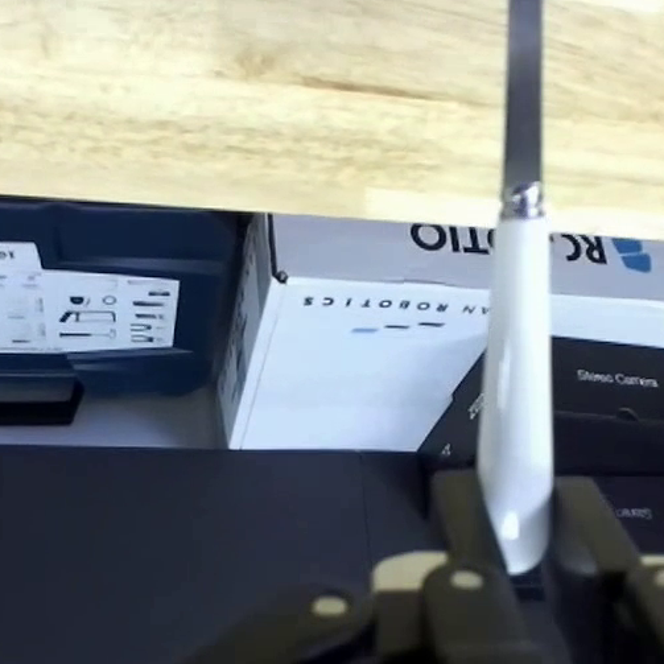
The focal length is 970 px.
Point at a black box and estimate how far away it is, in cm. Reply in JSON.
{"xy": [636, 395], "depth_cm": 78.7}
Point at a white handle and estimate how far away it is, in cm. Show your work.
Location: (514, 454)
Endpoints: (515, 219), (515, 573)
Apparent size = 573 - 219 = 354 px
True size ≈ 5.9 cm
Distance = focal length · true size / apparent size = 970 · 5.9 / 354 = 16.2 cm
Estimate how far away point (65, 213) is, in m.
0.71
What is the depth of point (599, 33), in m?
0.37
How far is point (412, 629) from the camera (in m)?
0.12
